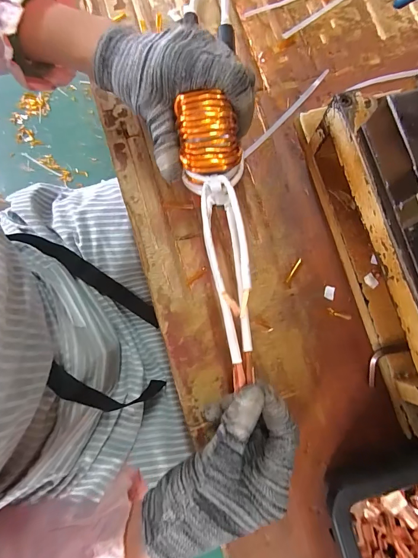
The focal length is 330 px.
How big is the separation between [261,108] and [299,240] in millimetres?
147

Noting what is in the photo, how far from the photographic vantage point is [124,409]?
459mm

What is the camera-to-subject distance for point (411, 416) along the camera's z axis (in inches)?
11.24

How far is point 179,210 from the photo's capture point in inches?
12.64

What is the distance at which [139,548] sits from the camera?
0.237 m

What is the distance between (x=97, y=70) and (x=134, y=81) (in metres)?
0.039

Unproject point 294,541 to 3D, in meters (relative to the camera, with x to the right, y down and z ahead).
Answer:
(0.069, 0.211, 0.286)

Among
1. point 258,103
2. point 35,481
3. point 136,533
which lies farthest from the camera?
point 35,481

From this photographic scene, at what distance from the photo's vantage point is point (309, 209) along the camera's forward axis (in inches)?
12.70

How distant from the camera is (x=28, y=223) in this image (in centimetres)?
42.0

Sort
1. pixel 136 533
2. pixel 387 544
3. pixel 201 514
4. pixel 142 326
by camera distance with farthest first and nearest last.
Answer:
pixel 142 326
pixel 387 544
pixel 136 533
pixel 201 514

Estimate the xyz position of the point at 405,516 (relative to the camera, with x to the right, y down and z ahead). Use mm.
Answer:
(152, 182, 272)

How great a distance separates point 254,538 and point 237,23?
49.9cm

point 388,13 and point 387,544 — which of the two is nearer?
point 387,544

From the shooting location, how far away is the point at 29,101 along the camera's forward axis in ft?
3.421

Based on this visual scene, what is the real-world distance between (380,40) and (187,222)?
29.4 cm

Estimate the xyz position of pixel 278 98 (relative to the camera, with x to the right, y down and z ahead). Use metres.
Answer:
(0.074, -0.192, 0.339)

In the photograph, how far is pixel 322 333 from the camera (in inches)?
12.17

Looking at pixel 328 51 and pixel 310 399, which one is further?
pixel 328 51

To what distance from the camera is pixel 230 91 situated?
227 mm

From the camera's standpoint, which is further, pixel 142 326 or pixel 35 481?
pixel 142 326

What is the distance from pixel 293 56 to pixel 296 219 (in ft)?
0.606

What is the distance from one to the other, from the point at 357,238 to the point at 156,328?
0.323 meters
